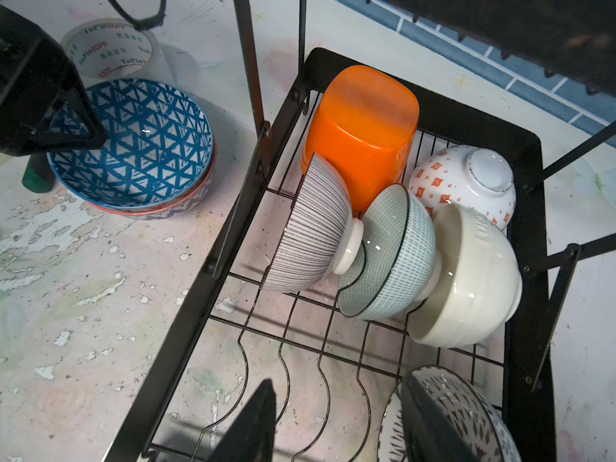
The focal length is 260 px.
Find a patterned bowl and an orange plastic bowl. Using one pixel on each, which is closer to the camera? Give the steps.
Patterned bowl: at (387, 276), depth: about 17.1 cm
Orange plastic bowl: at (366, 118), depth: about 22.2 cm
Comparison: 17.1 < 22.2
Closer: patterned bowl
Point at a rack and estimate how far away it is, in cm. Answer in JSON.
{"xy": [451, 122], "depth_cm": 32.0}
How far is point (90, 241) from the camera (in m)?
0.250
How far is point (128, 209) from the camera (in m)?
0.201
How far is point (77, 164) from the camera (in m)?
0.214
